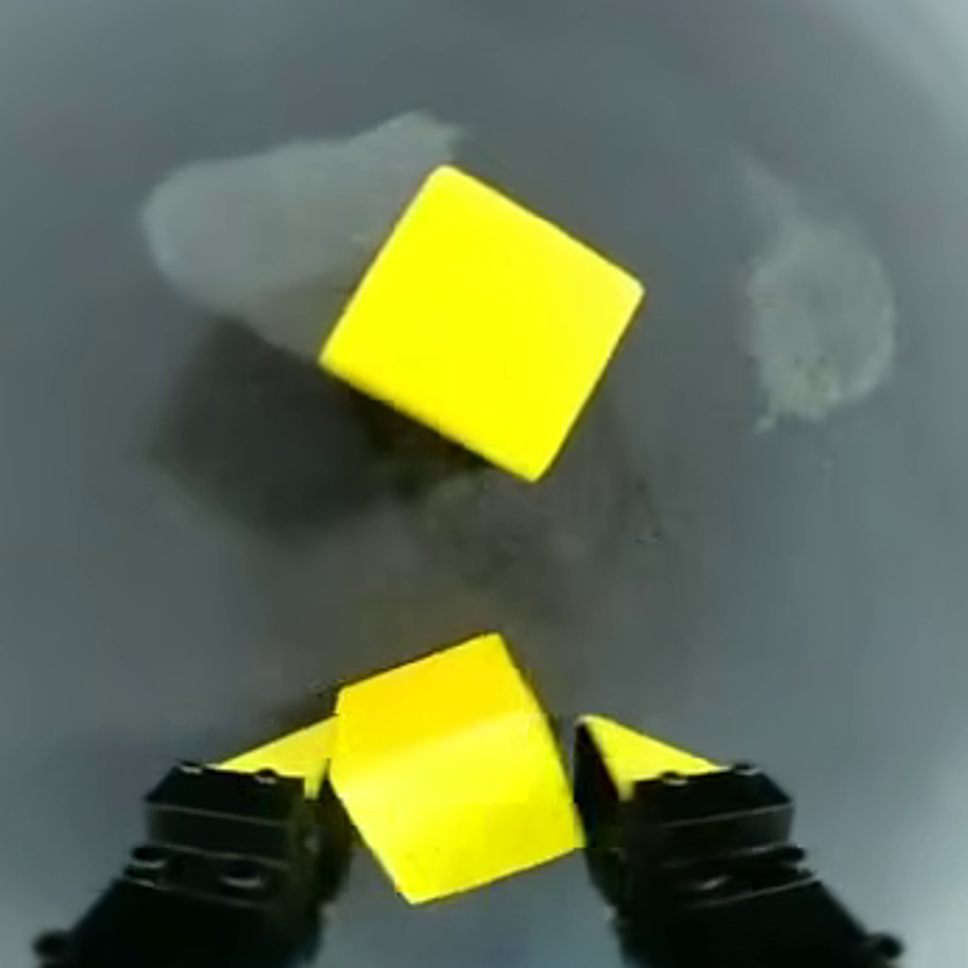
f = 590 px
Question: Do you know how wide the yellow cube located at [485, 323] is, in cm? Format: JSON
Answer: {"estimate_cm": 2.9}

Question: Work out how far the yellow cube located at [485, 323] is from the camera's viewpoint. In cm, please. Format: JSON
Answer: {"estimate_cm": 6.4}

